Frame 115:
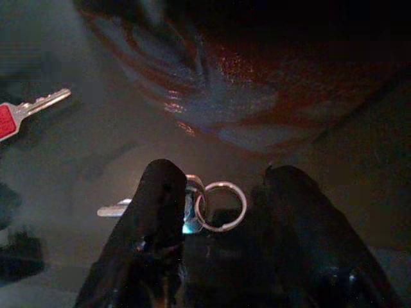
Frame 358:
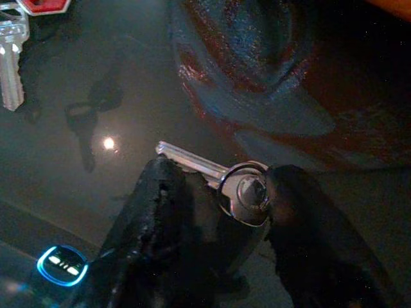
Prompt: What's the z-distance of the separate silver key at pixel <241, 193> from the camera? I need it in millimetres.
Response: 101 mm

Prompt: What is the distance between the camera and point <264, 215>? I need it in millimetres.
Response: 99 mm

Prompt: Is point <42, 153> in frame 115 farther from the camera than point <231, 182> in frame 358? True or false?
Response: True

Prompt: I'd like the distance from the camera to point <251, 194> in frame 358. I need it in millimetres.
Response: 100 mm

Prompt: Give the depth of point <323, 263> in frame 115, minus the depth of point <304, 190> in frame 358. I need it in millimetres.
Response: -21 mm

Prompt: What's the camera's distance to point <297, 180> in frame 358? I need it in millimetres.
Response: 83 mm

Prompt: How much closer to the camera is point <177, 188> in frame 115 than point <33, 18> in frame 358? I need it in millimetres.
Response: 36 mm

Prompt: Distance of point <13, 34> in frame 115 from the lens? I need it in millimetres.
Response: 157 mm

